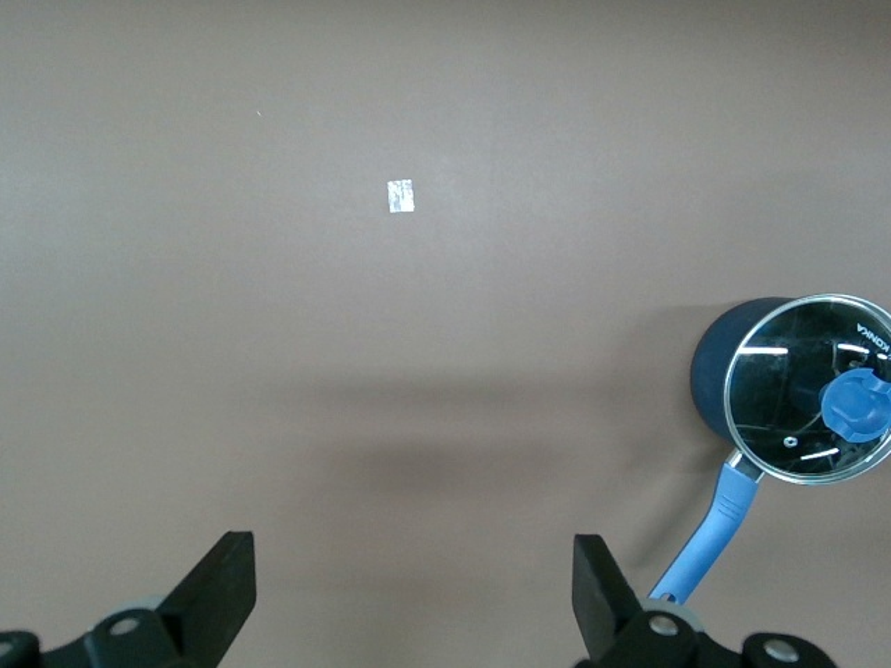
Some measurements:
Best lateral move for the gripper to clear the lid located at <809, 375>: left.
The correct sideways move for the gripper to line up with the blue knob located at <855, 402> is to the right.
